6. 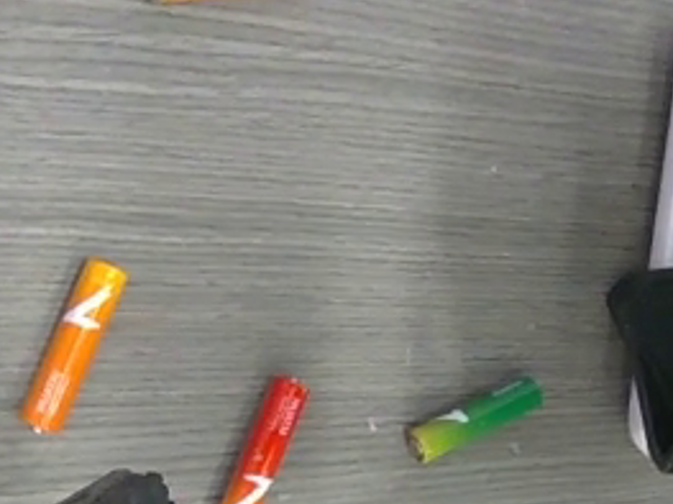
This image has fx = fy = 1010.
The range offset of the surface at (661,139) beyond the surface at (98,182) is 6.8 cm.
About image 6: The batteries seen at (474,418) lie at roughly 28.7 cm from the camera.
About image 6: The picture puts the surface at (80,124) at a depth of 26.0 cm.
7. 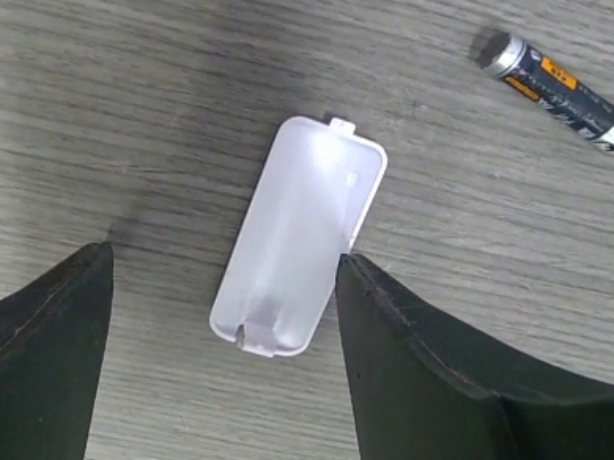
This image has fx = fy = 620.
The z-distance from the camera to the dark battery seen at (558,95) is 14.4 cm.
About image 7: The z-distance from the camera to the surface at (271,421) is 17.5 cm.
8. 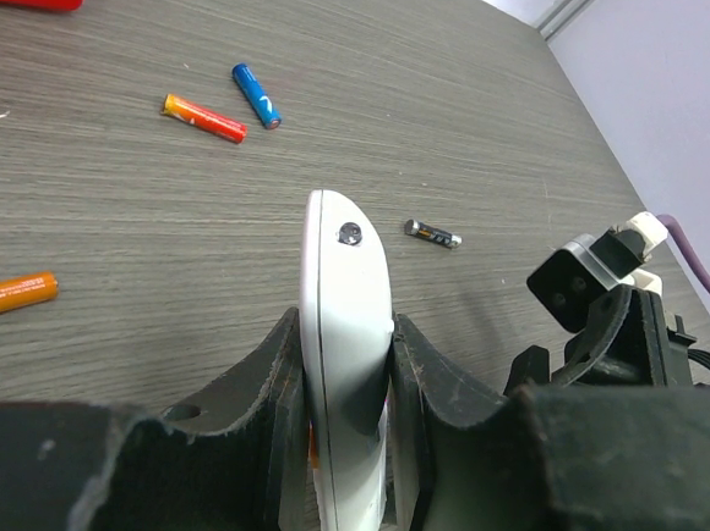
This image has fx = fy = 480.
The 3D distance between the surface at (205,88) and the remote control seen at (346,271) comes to 21.9 cm.
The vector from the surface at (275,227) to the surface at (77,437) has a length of 22.4 cm.
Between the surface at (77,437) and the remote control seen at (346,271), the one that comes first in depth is the surface at (77,437).
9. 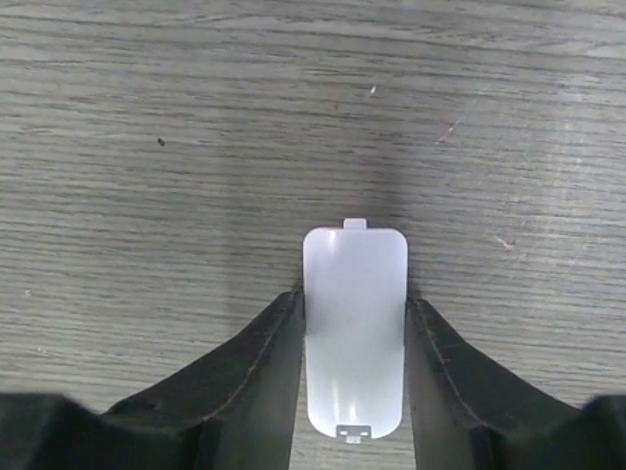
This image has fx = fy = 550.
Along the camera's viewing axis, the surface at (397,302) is 14.2 cm out.
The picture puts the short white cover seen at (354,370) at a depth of 14.8 cm.
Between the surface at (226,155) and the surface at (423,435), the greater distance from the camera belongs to the surface at (226,155).
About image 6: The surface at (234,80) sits 27.5 cm from the camera.
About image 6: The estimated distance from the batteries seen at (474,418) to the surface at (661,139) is 11.7 cm.
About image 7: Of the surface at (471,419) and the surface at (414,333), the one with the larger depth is the surface at (414,333).
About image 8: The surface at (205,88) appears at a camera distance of 27.3 cm.
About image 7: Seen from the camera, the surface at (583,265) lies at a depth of 17.2 cm.
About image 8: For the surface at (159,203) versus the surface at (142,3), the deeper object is the surface at (142,3).
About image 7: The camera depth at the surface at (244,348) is 16.3 cm.
